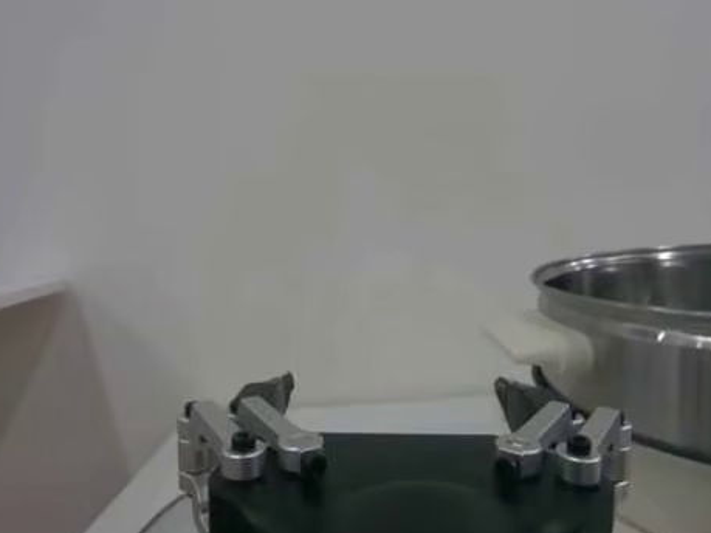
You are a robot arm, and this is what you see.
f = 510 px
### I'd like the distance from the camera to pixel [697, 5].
The depth is 24.2 inches.

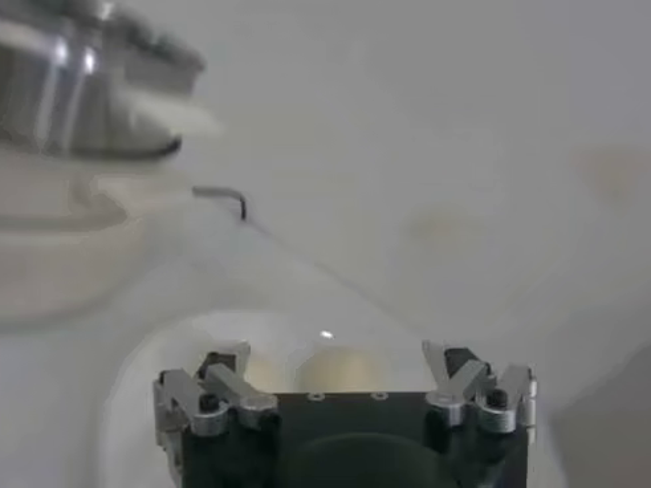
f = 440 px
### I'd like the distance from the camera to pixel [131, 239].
The depth is 16.4 inches.

